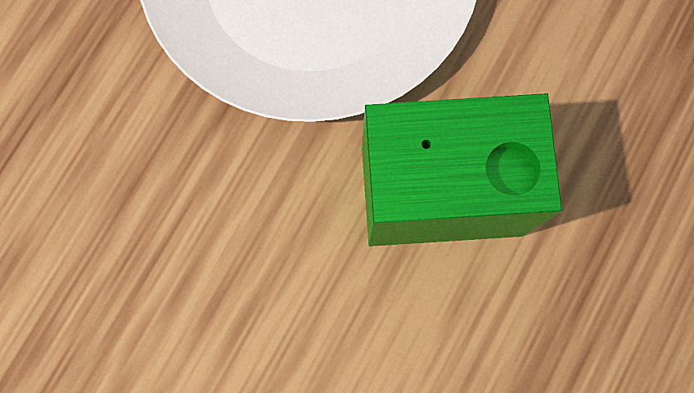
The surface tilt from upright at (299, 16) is 90°.
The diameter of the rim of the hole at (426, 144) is 0.4 cm.
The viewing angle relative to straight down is 11°.
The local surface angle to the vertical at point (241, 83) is 61°.
